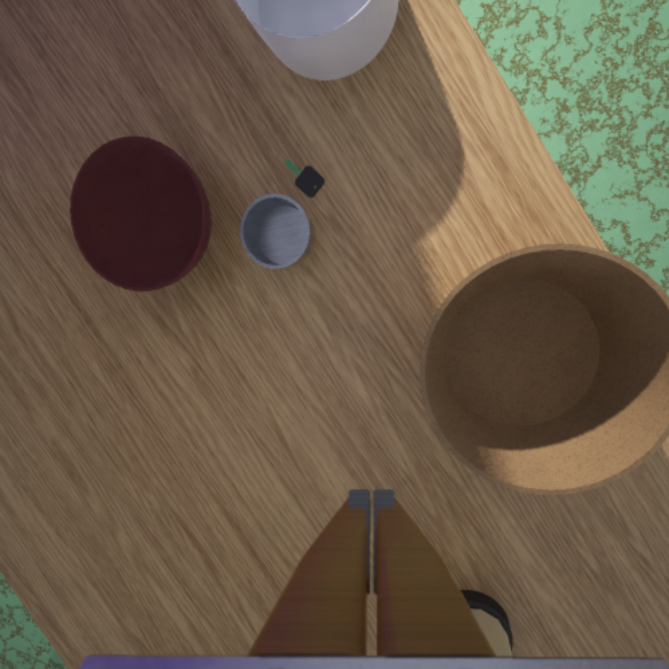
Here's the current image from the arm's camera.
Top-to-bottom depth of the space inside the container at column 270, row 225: 2.8 centimetres
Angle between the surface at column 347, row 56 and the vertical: 3 degrees
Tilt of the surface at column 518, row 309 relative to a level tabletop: 0 degrees
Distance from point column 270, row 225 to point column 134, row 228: 15.9 centimetres
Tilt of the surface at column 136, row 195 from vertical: 52 degrees
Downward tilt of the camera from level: 75 degrees
